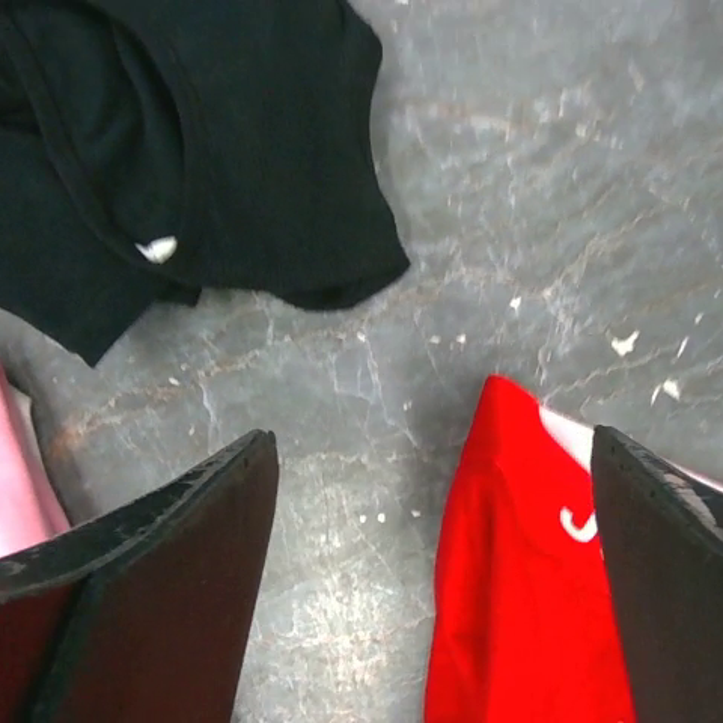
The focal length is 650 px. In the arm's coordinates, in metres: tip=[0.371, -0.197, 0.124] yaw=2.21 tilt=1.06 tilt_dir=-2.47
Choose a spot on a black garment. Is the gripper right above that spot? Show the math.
Black garment: at (70, 128)
Where the gripper would land: (450, 459)
Gap right in the image ≈ -0.140 m
Gap up in the image ≈ 0.122 m
Image right, in the arm's axes = (cos(yaw), sin(yaw)) = (cos(2.21), sin(2.21)) = (-0.597, 0.803)
Image up, in the arm's axes = (-sin(yaw), cos(yaw)) = (-0.803, -0.597)
Move = gap right * image right + gap up * image up = -0.140 * (-0.597, 0.803) + 0.122 * (-0.803, -0.597) = (-0.014, -0.185) m
Goal = tip + move = (0.371, -0.197) + (-0.014, -0.185) = (0.357, -0.382) m
Length of the move = sqrt((-0.014)^2 + (-0.185)^2) = 0.186 m
Lined up (within 0.02 m)? 0.186 >= 0.02, so no
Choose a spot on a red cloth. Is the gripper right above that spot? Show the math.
Red cloth: at (526, 646)
Where the gripper would land: (450, 459)
Gap right in the image ≈ 0.027 m
Gap up in the image ≈ -0.067 m
Image right, in the arm's axes = (cos(yaw), sin(yaw)) = (cos(2.21), sin(2.21)) = (-0.597, 0.803)
Image up, in the arm's axes = (-sin(yaw), cos(yaw)) = (-0.803, -0.597)
Move = gap right * image right + gap up * image up = 0.027 * (-0.597, 0.803) + (-0.067) * (-0.803, -0.597) = (0.038, 0.062) m
Goal = tip + move = (0.371, -0.197) + (0.038, 0.062) = (0.409, -0.135) m
Length of the move = sqrt(0.038^2 + 0.062^2) = 0.073 m
Lined up (within 0.02 m)? 0.073 >= 0.02, so no
